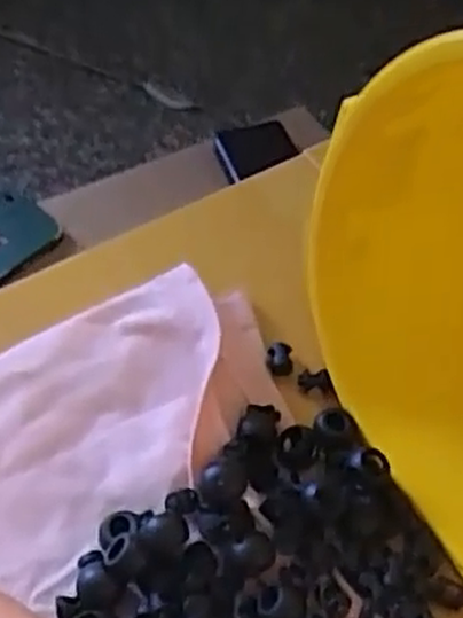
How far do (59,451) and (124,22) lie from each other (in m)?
1.031

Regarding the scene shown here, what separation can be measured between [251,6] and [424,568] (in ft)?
3.671

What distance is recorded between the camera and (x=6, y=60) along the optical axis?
1287 mm

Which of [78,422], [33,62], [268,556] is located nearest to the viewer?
[268,556]

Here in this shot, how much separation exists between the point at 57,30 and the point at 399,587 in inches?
45.43

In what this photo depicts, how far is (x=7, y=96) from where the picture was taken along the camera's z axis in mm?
1237

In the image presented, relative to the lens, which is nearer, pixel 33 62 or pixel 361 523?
pixel 361 523

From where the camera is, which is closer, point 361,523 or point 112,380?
point 361,523

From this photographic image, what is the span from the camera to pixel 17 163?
1194mm

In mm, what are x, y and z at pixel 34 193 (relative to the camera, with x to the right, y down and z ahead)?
(-263, -154, 1200)

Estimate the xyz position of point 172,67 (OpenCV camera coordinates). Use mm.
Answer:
(-80, -332, 1230)

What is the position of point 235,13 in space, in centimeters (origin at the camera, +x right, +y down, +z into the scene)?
(0.7, -41.4, 125.2)

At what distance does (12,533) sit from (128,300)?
97 millimetres

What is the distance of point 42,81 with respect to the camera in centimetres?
126.8

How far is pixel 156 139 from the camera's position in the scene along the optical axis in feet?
4.163

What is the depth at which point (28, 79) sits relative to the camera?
1.268 meters

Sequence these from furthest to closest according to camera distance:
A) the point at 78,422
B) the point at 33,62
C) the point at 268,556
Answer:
the point at 33,62
the point at 78,422
the point at 268,556

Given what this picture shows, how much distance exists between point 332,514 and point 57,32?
1.137 m

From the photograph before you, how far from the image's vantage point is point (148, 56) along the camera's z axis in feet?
4.059

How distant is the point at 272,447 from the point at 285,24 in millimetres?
1095

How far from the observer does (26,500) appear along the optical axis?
29.8 cm

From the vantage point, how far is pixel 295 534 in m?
0.280

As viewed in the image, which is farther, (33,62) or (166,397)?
(33,62)
